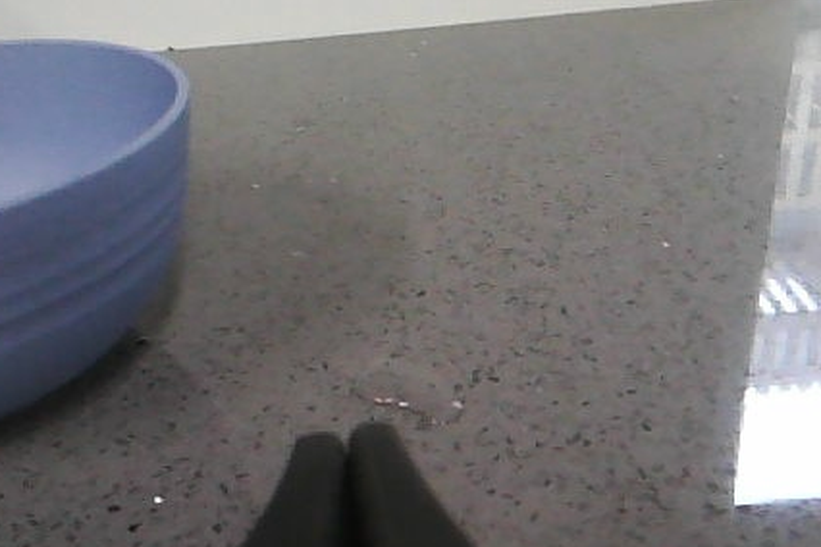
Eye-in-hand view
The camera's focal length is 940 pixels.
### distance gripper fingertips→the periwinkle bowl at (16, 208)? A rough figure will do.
The fingertips are 108 mm from the periwinkle bowl at (16, 208).

